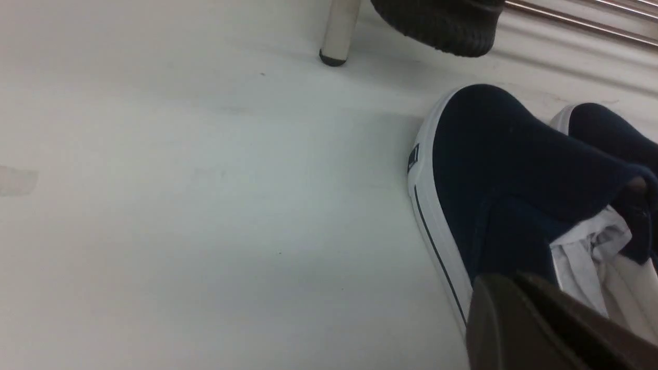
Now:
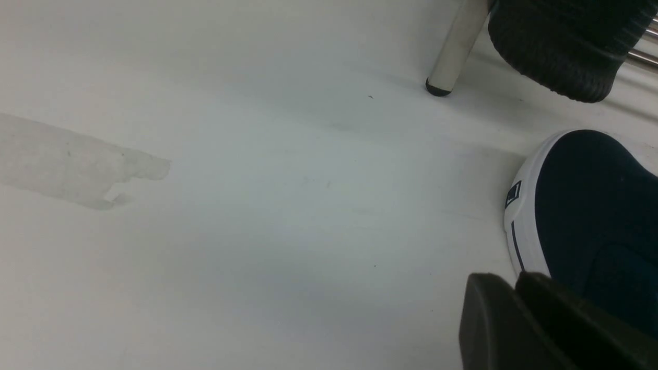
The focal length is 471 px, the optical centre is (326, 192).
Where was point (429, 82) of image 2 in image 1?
[322, 53]
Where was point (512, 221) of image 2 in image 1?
[414, 186]
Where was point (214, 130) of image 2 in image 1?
[87, 131]
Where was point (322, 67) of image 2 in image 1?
[207, 48]
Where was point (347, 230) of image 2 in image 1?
[247, 220]
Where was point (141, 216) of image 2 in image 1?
[5, 239]
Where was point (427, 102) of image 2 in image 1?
[323, 74]
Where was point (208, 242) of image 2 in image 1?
[89, 257]
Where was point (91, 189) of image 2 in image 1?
out of view
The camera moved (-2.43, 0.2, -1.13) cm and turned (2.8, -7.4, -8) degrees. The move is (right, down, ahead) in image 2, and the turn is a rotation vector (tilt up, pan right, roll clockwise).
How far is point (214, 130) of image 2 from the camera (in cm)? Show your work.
Same point in image 1: (87, 131)
Lens distortion: small
Without the rotation = (87, 131) rotated by (-2.8, 7.4, 8) degrees = (169, 130)
Disparity in x = 169 - 214 = -45 px
Pixels from centre = 169 - 326 = -157 px
Depth = (focal length * move right - pixels from centre * move ahead) / disparity = (471 * (-2.43) - (-157) * (-1.13)) / (-45) = (-1144.53 - 177.41) / (-45) = -1321.94 / (-45) = 29.4 cm
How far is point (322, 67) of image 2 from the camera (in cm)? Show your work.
Same point in image 1: (207, 48)
Lens distortion: small
Without the rotation = (207, 48) rotated by (-2.8, 7.4, 8) degrees = (290, 65)
Disparity in x = 290 - 322 = -32 px
Pixels from centre = 290 - 326 = -36 px
Depth = (focal length * move right - pixels from centre * move ahead) / disparity = (471 * (-2.43) - (-36) * (-1.13)) / (-32) = (-1144.53 - 40.68) / (-32) = -1185.21 / (-32) = 37.0 cm
